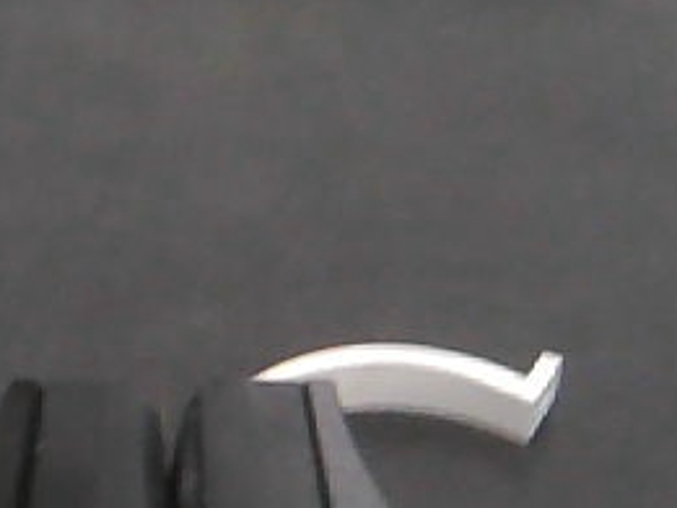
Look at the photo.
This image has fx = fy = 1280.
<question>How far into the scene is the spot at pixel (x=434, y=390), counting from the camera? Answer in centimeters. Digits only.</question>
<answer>50.5</answer>
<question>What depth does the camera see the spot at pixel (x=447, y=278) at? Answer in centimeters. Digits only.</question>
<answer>58.9</answer>
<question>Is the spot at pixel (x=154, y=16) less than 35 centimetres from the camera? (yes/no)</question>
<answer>No.</answer>
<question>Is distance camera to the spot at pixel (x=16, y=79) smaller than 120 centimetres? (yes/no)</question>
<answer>Yes.</answer>
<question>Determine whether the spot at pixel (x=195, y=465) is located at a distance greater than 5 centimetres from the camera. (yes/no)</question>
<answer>Yes.</answer>
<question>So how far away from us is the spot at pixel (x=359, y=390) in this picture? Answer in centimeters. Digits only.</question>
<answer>50.3</answer>
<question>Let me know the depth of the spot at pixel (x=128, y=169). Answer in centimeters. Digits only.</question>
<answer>64.5</answer>
